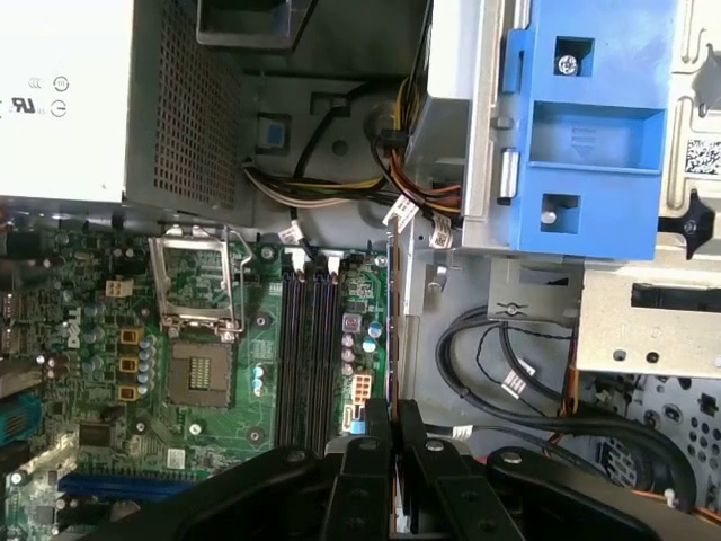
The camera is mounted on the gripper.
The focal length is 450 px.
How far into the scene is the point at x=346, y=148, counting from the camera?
roughly 28.7 centimeters

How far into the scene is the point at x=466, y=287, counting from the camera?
roughly 29.4 centimeters

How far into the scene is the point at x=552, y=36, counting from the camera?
roughly 12.1 centimeters

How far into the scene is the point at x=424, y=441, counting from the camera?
roughly 12.2 centimeters

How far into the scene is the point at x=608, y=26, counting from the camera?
roughly 12.1 centimeters

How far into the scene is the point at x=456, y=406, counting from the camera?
roughly 29.9 centimeters

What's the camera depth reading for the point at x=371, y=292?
roughly 28.1 centimeters

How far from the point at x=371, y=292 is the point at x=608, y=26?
roughly 18.9 centimeters

